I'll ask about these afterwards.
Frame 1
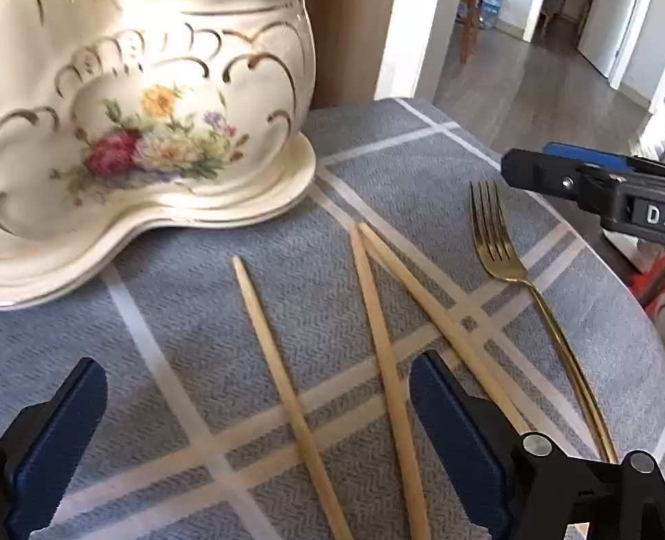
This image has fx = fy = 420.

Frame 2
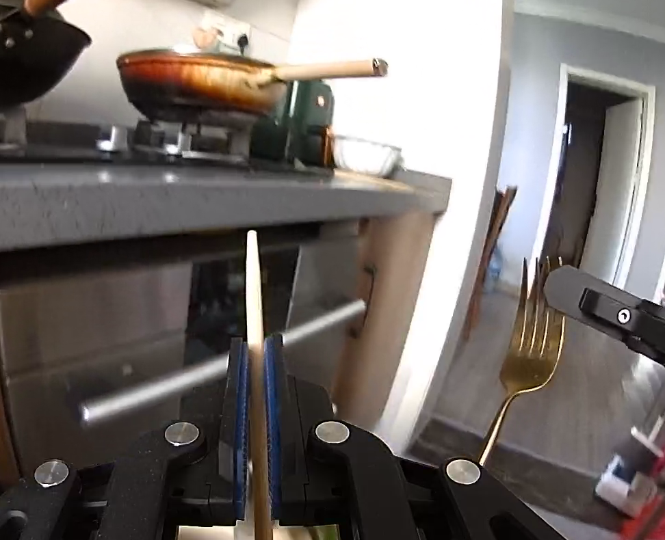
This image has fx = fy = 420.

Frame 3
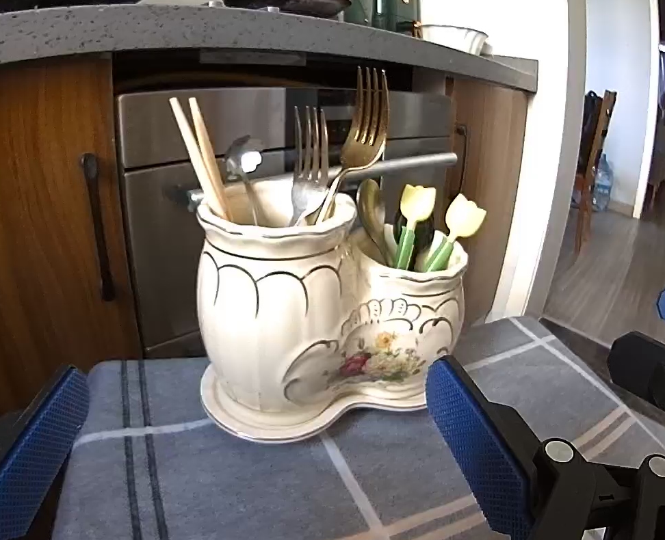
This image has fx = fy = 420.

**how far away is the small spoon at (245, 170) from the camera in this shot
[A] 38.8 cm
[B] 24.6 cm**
B

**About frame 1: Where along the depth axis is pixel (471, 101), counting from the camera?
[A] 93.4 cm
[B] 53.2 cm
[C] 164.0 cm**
C

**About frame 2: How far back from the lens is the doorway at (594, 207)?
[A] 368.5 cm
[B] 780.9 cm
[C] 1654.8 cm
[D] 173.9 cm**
A

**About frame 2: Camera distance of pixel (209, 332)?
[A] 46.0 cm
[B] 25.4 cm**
A

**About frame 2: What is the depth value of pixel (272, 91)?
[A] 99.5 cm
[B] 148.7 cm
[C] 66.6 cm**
C

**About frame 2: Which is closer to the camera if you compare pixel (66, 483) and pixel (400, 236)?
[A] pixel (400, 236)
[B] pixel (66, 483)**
B

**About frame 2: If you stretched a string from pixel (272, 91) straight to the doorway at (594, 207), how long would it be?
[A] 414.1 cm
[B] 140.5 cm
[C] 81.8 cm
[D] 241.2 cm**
A

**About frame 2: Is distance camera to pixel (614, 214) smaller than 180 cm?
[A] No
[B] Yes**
A

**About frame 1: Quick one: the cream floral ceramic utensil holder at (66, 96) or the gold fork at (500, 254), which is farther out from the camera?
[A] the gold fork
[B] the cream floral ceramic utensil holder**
A

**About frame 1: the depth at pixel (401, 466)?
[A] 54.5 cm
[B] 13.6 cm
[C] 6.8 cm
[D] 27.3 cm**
B

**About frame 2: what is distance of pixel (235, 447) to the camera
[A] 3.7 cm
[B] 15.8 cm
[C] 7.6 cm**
C

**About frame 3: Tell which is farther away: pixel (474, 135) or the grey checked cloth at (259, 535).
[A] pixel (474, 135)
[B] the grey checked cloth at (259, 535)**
A

